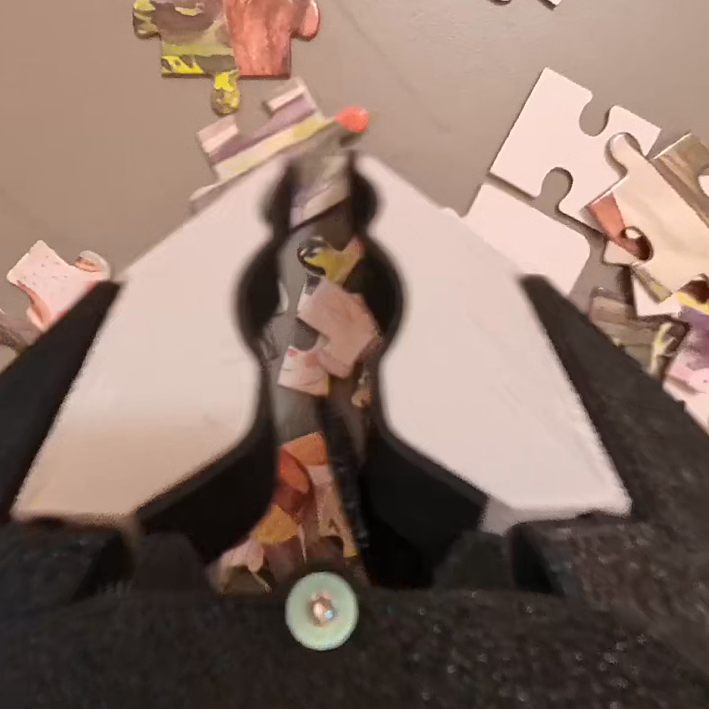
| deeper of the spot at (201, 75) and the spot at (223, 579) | spot at (223, 579) |
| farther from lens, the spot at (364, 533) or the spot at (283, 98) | spot at (364, 533) |
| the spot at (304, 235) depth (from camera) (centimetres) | 15.7 |
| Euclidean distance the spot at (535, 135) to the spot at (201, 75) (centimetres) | 8.9 |
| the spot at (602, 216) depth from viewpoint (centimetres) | 15.5 |
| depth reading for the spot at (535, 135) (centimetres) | 15.3 |
